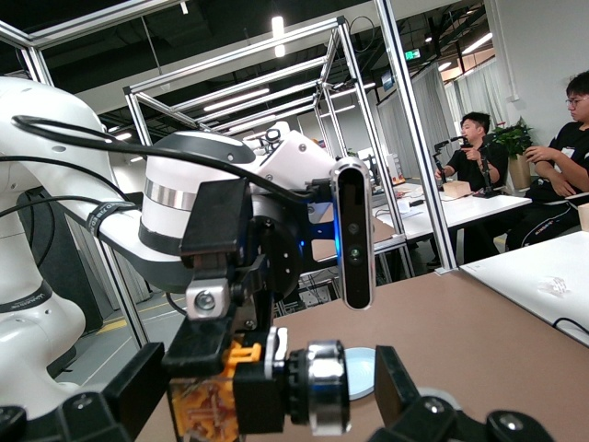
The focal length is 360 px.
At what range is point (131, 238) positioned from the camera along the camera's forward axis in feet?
1.113

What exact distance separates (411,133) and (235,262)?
115.3cm

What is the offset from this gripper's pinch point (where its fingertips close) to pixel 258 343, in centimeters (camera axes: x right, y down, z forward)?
(-0.7, -0.4, 0.0)

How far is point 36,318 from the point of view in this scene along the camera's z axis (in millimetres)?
623

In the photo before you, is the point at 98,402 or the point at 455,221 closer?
the point at 98,402

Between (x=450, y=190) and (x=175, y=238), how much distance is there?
8.588ft

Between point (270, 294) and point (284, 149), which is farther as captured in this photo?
point (284, 149)

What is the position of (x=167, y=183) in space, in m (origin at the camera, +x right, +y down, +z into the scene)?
(-0.103, -0.031, 0.282)

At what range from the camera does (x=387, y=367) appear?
126mm

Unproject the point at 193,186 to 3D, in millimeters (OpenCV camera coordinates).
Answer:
(-80, -28, 275)

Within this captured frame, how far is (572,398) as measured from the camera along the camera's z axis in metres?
0.598

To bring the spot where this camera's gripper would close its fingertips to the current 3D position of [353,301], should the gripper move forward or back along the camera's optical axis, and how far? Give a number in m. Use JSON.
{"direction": "forward", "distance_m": 0.087}

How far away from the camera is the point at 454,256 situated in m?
1.260

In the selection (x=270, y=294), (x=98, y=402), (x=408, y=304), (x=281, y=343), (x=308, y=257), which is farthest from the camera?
(x=408, y=304)

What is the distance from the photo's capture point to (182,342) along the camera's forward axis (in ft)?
0.490

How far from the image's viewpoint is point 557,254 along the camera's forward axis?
1.141 meters

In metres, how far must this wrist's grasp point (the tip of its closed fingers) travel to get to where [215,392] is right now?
0.030

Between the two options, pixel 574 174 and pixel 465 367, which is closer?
pixel 465 367

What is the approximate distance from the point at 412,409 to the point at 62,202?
44.7 centimetres

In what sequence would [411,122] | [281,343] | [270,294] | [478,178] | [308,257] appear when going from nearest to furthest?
[281,343], [270,294], [308,257], [411,122], [478,178]

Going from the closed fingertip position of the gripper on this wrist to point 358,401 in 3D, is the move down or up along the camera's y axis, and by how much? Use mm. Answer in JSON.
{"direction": "down", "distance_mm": 318}

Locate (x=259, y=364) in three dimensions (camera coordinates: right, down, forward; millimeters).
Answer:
(-16, 61, 152)

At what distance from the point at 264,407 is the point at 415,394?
66 millimetres

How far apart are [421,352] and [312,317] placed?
1.499 ft

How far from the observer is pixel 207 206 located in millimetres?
195

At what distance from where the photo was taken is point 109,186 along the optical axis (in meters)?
0.436

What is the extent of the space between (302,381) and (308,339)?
0.975 metres
